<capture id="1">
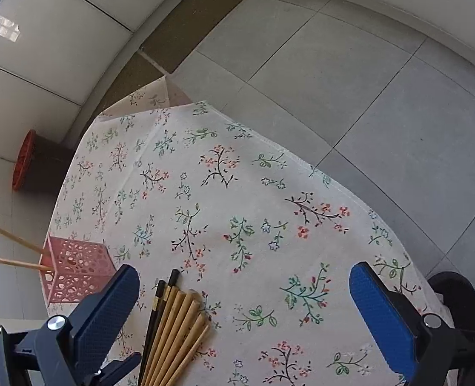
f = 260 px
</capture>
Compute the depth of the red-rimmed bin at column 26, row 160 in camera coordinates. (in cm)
About 73.0 centimeters from the camera.
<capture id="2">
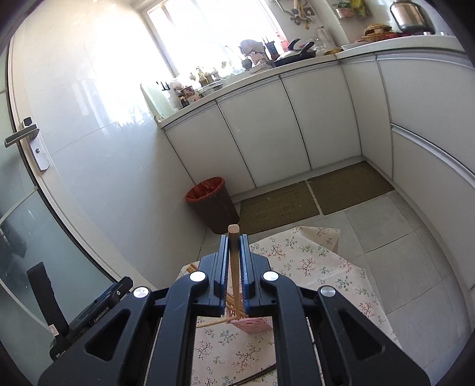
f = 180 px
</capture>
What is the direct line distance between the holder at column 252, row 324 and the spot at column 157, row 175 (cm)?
Roughly 86.8 centimeters in a straight line.
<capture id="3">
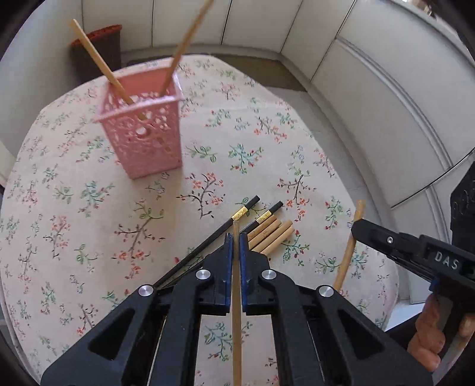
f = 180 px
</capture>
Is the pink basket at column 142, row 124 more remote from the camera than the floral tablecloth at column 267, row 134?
no
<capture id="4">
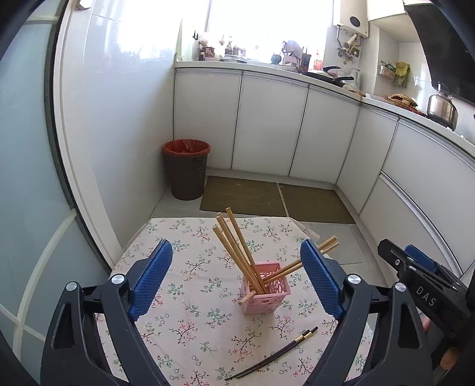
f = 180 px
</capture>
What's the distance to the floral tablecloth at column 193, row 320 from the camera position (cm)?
Roughly 29.7 centimeters.
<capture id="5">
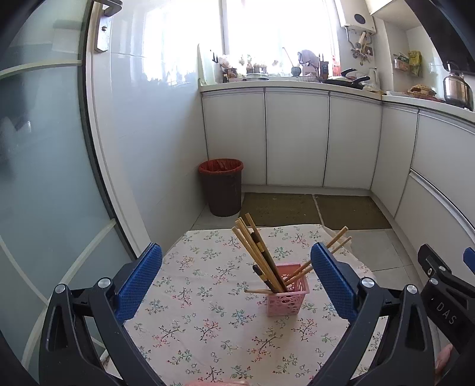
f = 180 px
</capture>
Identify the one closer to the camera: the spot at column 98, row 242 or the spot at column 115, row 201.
The spot at column 98, row 242 is closer to the camera.
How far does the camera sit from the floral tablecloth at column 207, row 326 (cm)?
I'd estimate 30.7 centimeters.
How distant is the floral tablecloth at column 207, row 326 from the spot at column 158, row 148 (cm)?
65.6 centimeters
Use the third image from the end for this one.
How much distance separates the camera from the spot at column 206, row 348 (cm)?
That's 13.2 centimeters.
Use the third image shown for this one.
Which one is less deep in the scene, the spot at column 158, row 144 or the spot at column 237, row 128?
It's the spot at column 158, row 144.
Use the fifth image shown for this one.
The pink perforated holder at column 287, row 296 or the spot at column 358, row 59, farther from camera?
The spot at column 358, row 59 lies farther out.
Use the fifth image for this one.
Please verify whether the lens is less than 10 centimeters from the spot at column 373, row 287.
yes
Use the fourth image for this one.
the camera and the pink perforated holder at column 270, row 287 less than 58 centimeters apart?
yes
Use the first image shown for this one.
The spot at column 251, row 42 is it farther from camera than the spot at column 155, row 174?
yes
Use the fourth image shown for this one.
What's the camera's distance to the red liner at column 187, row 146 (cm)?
About 105.8 centimeters from the camera.
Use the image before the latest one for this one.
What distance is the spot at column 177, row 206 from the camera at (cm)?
Its depth is about 99.0 centimeters.
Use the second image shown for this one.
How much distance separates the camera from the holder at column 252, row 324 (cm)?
31.7 centimeters from the camera.
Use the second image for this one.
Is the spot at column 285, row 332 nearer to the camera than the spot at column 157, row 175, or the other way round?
It's the spot at column 285, row 332.
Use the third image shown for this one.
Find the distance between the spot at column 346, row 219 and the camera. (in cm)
Looks like 23.1 centimeters.
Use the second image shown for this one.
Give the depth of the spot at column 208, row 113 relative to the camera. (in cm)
Close to 101.1 centimeters.
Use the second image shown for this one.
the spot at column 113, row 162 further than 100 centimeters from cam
no
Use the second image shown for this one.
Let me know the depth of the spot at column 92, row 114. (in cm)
Roughly 56.6 centimeters from the viewpoint.
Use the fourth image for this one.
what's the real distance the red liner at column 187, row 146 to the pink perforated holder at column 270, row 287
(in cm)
roughly 94.0 centimeters
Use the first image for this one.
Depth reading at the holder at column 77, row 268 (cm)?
Approximately 29.0 centimeters.
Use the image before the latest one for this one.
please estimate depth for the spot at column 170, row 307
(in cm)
The depth is 31.3 centimeters.
